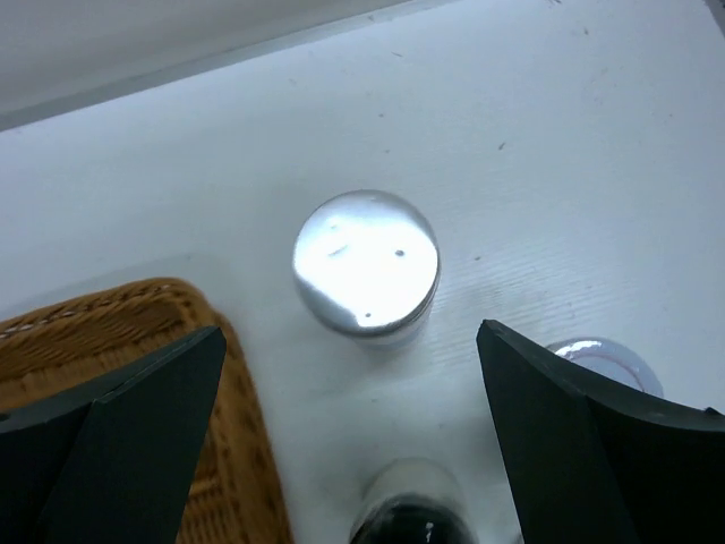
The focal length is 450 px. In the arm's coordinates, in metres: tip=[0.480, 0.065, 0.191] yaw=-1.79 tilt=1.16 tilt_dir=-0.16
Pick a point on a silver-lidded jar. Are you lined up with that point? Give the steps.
Silver-lidded jar: pixel (366, 261)
Going straight down, the gripper lands at: (359, 343)
Offset right in the picture ≈ 0.004 m
Offset up in the picture ≈ 0.031 m
Picture right, in the arm's axes = (cos(yaw), sin(yaw)) = (cos(-1.79), sin(-1.79)) = (-0.217, -0.976)
Picture up, in the arm's axes = (-sin(yaw), cos(yaw)) = (0.976, -0.217)
Move = offset right * picture right + offset up * picture up = 0.004 * (-0.217, -0.976) + 0.031 * (0.976, -0.217) = (0.029, -0.011) m
Goal = tip + move = (0.480, 0.065) + (0.029, -0.011) = (0.509, 0.054) m
Length of the move = sqrt(0.029^2 + (-0.011)^2) = 0.031 m
Lined up (within 0.02 m)? 0.031 >= 0.02, so no
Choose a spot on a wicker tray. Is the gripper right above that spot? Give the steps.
Wicker tray: pixel (59, 346)
Going straight down, the gripper lands at: (359, 343)
Offset right in the picture ≈ -0.223 m
Offset up in the picture ≈ 0.017 m
Picture right, in the arm's axes = (cos(yaw), sin(yaw)) = (cos(-1.79), sin(-1.79)) = (-0.217, -0.976)
Picture up, in the arm's axes = (-sin(yaw), cos(yaw)) = (0.976, -0.217)
Move = offset right * picture right + offset up * picture up = -0.223 * (-0.217, -0.976) + 0.017 * (0.976, -0.217) = (0.065, 0.214) m
Goal = tip + move = (0.480, 0.065) + (0.065, 0.214) = (0.545, 0.279) m
Length of the move = sqrt(0.065^2 + 0.214^2) = 0.224 m
Lined up (within 0.02 m)? 0.224 >= 0.02, so no
